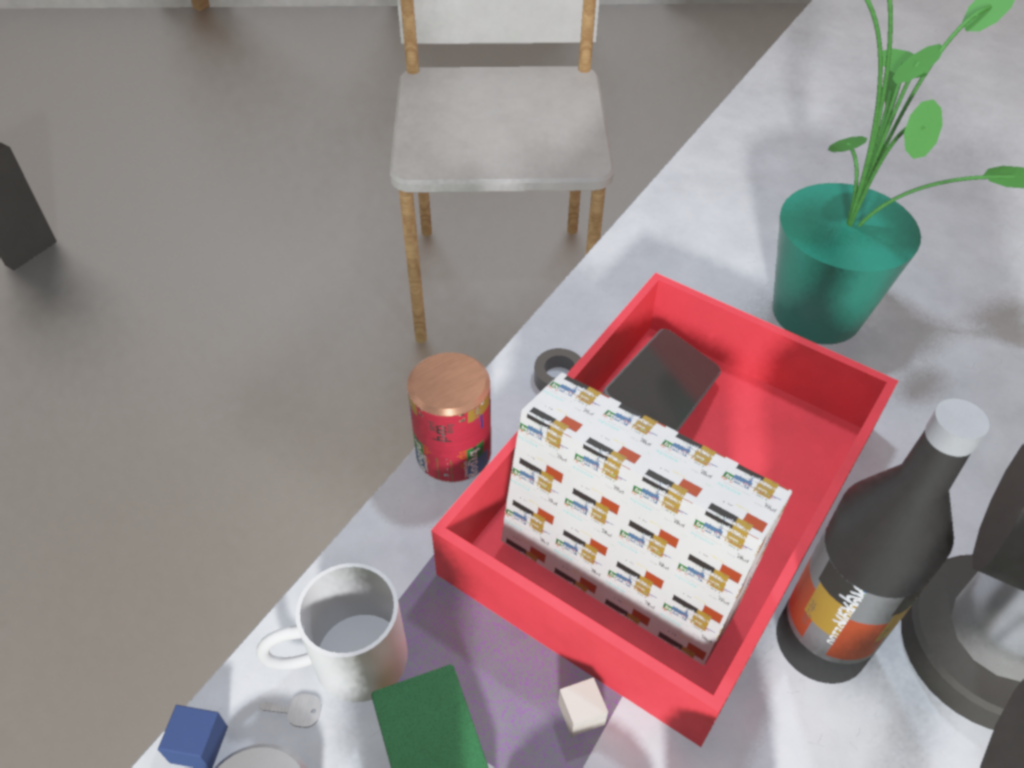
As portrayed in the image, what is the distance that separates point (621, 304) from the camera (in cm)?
100.6

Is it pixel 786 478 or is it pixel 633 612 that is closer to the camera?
pixel 633 612

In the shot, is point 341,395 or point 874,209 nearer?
point 874,209

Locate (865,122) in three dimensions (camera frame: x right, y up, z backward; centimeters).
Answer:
(49.6, 36.7, -124.5)

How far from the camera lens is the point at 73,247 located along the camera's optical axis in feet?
7.44

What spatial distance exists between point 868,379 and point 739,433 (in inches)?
5.15

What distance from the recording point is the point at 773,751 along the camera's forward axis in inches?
27.08

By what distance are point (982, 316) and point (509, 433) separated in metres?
0.56

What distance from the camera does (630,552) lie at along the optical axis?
699 mm

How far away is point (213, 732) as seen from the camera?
66.8cm

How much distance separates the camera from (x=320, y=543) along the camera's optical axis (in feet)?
5.63

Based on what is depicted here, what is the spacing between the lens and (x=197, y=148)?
2.55 meters

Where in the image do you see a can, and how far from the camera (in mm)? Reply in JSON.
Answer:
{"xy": [451, 416], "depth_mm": 767}

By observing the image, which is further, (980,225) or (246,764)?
(980,225)

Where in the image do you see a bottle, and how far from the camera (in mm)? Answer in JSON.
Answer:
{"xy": [879, 552], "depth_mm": 582}

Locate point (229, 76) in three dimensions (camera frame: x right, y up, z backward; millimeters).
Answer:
(-890, 969, -2798)

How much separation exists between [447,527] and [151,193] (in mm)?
2022

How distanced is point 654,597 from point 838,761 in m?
0.18

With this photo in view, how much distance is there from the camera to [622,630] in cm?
74.8
